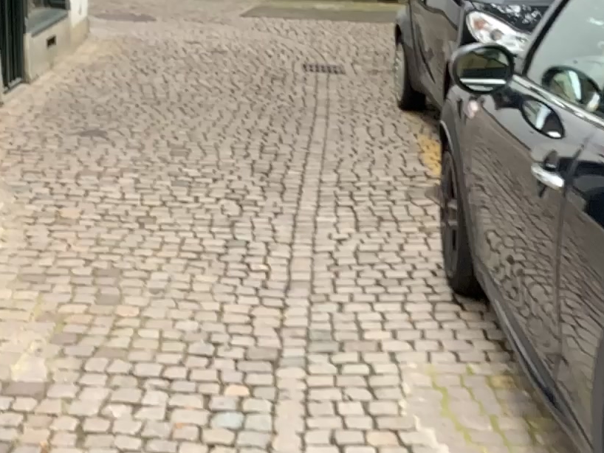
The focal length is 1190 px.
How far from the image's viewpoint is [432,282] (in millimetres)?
4884

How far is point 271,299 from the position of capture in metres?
4.61

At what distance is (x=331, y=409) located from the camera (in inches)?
144

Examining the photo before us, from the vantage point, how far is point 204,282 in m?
4.77

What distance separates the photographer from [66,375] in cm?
379

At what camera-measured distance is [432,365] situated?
4.00 metres

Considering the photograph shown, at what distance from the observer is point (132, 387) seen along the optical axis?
374 centimetres
